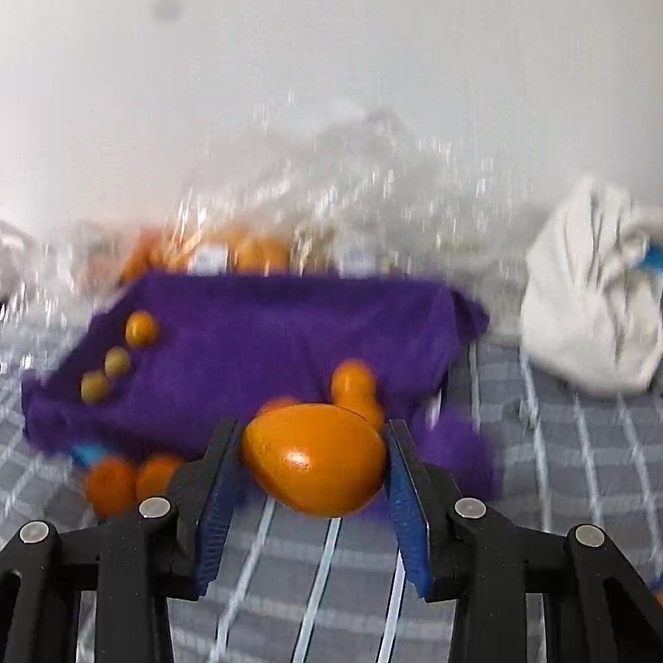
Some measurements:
I'm about to grab the oval orange fruit @ (317, 459). How wide is it?
About 1.5 inches.
At what distance from the camera does the oval orange fruit @ (317, 459) appear?
About 3.8 inches.
Give me the range from the camera to the white cloth @ (591, 318).
About 9.7 inches.
